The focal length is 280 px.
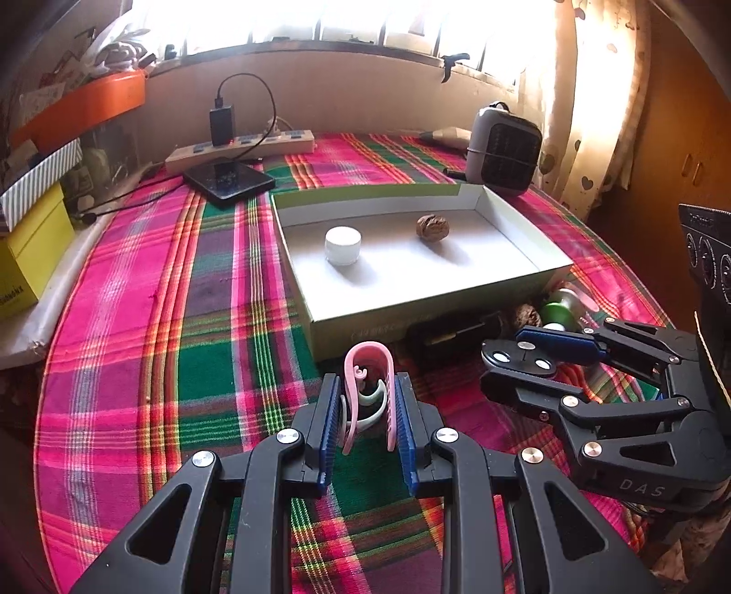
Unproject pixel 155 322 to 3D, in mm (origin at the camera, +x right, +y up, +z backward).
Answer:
(-150, -8, -159)

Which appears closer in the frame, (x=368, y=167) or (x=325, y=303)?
(x=325, y=303)

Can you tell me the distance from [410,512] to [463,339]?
0.328ft

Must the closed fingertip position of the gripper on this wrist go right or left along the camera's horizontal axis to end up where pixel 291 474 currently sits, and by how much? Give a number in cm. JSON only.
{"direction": "left", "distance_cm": 2.1}

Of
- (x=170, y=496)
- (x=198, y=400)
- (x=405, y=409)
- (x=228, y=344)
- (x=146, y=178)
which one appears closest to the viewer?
(x=170, y=496)

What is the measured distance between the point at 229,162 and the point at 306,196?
0.21 meters

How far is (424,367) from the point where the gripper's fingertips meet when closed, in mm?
47

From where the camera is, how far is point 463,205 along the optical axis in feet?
0.99

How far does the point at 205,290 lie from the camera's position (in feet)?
0.61

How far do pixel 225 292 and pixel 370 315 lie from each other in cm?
11.3

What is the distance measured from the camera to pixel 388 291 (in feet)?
0.66

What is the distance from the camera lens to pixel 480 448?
7.0 cm

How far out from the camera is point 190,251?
21.1 centimetres

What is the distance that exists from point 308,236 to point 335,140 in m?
0.35

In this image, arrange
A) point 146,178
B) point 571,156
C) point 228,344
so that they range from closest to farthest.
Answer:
1. point 228,344
2. point 146,178
3. point 571,156

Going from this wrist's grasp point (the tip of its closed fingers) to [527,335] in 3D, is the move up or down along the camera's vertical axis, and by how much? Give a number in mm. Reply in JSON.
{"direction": "up", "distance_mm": 20}

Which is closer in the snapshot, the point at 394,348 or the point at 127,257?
the point at 394,348

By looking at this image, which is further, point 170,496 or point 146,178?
point 146,178

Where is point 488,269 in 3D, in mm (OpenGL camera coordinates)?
(111, 38, -237)

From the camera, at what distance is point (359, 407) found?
115 mm

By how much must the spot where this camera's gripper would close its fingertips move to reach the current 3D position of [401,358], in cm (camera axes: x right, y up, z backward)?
(2.2, 0.6, -3.6)

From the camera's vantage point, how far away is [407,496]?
0.11m

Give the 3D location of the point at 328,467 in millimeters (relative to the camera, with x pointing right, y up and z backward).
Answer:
(-11, -47, -75)

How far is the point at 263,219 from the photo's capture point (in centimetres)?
24.9

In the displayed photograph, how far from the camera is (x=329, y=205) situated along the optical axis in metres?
0.24

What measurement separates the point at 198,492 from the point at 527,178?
0.49 meters

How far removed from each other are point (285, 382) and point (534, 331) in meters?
0.15
